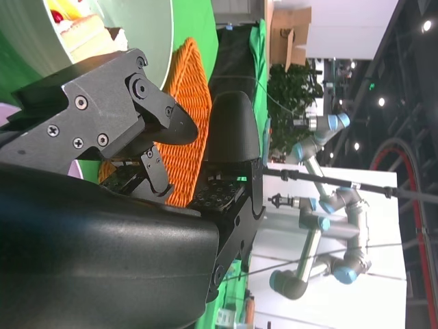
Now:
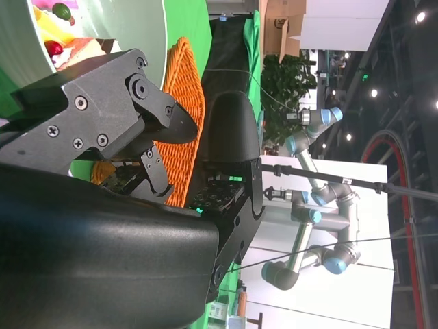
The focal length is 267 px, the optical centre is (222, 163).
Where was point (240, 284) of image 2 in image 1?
[248, 294]
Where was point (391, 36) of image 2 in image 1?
[397, 45]
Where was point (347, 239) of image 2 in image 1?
[357, 248]
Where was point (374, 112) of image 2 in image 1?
[381, 120]
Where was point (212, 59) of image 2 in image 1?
[218, 67]
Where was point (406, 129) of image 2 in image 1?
[415, 138]
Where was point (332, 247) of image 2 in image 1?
[341, 256]
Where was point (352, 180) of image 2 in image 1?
[361, 185]
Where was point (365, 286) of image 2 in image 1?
[377, 298]
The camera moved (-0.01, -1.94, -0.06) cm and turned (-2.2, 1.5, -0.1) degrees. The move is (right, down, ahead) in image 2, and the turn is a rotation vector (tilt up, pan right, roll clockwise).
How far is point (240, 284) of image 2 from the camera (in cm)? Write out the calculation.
In image 1: (248, 294)
Lens distortion: small
With the camera's turn undone = (248, 294) rotated by (2.2, -1.5, 0.1) degrees = (240, 281)
Disparity in y = 281 - 284 = -3 px, too small to triangulate
Depth by eye: about 161.4 cm
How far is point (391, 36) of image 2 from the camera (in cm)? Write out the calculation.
In image 1: (397, 45)
Lens distortion: small
With the camera's turn undone = (397, 45) rotated by (2.2, -1.5, 0.1) degrees = (390, 35)
Disparity in x = 390 - 391 = -1 px, too small to triangulate
Depth by eye: about 423.0 cm
